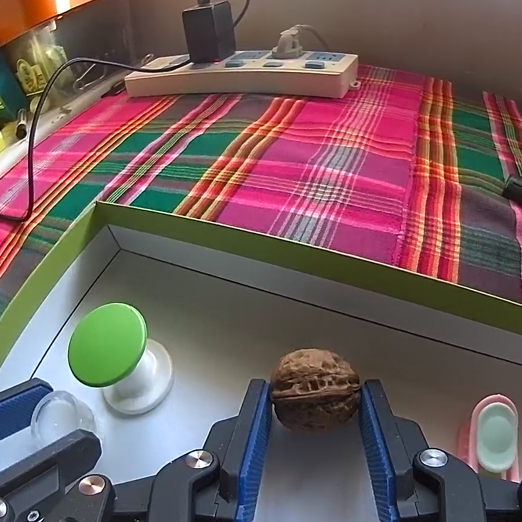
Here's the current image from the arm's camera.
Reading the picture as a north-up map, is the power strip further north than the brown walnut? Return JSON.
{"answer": "yes"}
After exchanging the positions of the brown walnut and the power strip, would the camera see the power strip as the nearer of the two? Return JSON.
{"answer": "yes"}
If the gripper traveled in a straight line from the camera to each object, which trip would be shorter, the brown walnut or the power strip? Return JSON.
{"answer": "the brown walnut"}
